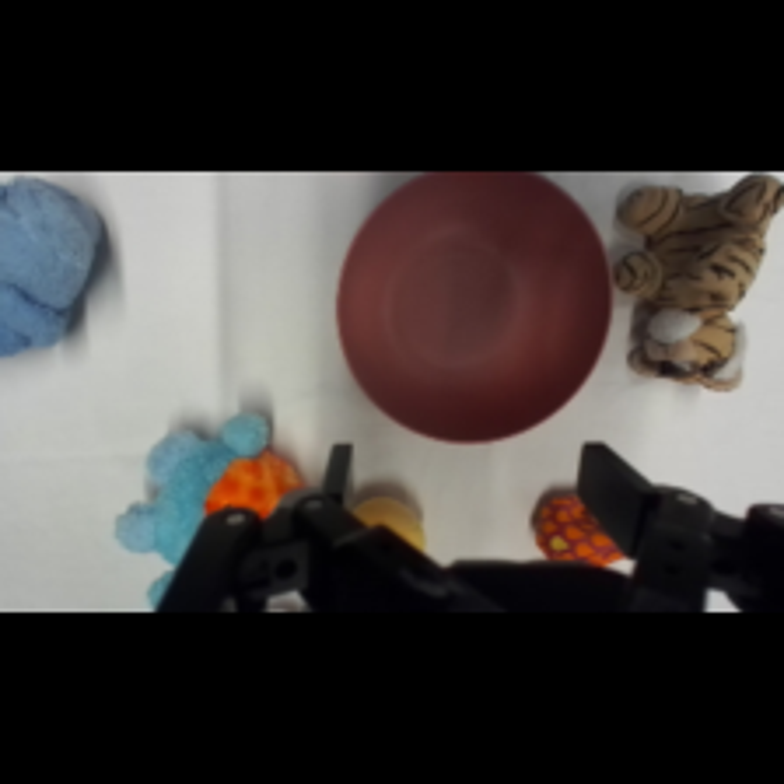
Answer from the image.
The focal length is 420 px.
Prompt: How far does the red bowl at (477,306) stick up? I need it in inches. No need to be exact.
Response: 2

